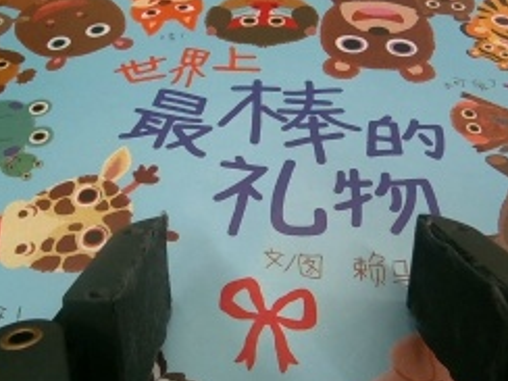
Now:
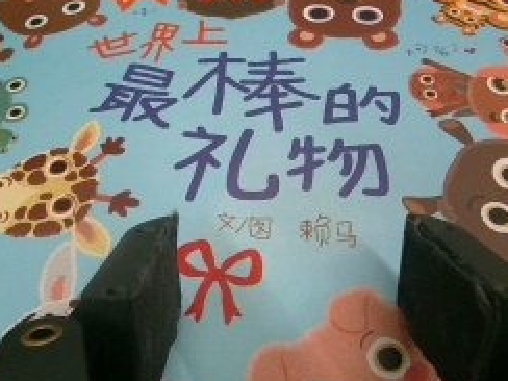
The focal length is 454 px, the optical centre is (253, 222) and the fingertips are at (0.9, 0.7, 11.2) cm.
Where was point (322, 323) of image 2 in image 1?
[387, 372]
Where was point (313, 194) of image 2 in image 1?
[363, 231]
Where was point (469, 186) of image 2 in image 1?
out of view
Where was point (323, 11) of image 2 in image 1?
[356, 42]
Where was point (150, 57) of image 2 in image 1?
[181, 82]
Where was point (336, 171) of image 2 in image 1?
[385, 207]
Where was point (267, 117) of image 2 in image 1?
[308, 148]
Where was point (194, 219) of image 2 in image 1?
[239, 255]
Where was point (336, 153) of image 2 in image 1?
[383, 187]
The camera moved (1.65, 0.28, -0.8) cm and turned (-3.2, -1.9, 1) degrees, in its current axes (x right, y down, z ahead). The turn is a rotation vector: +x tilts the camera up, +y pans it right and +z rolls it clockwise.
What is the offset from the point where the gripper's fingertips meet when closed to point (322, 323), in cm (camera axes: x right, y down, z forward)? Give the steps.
Match in image 1: (387, 372)
Lens distortion: small
With the camera's turn undone = (387, 372) rotated by (3.2, 1.9, -1) degrees = (404, 343)
Shift in x = 404 − 322 = 82 px
Pixels from centre = 404 − 253 = 151 px
Depth = (focal length × move right − pixels from centre × move ahead) / shift = (454 × 1.65 − 151 × (-0.8)) / 82 = (749.1 − (-120.8)) / 82 = 869.9 / 82 = 10.6 cm
Right of the camera = (x − centre x) × depth / focal length = (322 − 253) × 10.6 / 454 = 1.6 cm
Down from the camera = (y − centre y) × depth / focal length = (323 − 222) × 10.6 / 454 = 2.4 cm
From the fingertips = (right, down, depth) − fingertips = (1.6, 2.4, 10.6) − (0.9, 0.7, 11.2) = (0.7, 1.7, -0.6) cm
Would closing now pinch that exact spot? maybe
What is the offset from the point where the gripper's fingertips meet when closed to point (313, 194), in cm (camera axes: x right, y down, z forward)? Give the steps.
Match in image 1: (363, 231)
Lens distortion: small
With the camera's turn undone = (363, 231) rotated by (3.2, 1.9, -1) degrees = (379, 204)
Shift in x = 379 − 313 = 66 px
Pixels from centre = 379 − 253 = 126 px
Depth = (focal length × move right − pixels from centre × move ahead) / shift = (454 × 1.65 − 126 × (-0.8)) / 66 = (749.1 − (-100.8)) / 66 = 849.9 / 66 = 12.9 cm
Right of the camera = (x − centre x) × depth / focal length = (313 − 253) × 12.9 / 454 = 1.7 cm
Down from the camera = (y − centre y) × depth / focal length = (194 − 222) × 12.9 / 454 = -0.8 cm
From the fingertips = (right, down, depth) − fingertips = (1.7, -0.8, 12.9) − (0.9, 0.7, 11.2) = (0.8, -1.5, 1.7) cm
Would closing now pinch that exact spot? no
